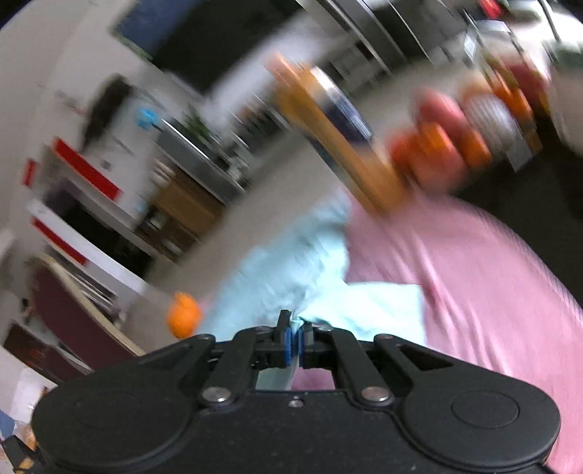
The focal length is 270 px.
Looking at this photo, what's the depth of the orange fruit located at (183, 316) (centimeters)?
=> 61.1 centimeters.
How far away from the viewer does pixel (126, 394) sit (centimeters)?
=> 4.9 centimeters.
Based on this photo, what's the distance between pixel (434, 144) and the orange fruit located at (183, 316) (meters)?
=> 0.630 meters.
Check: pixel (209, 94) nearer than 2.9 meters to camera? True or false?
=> True.
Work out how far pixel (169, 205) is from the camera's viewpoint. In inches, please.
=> 86.9 inches.
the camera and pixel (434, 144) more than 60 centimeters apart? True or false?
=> False.
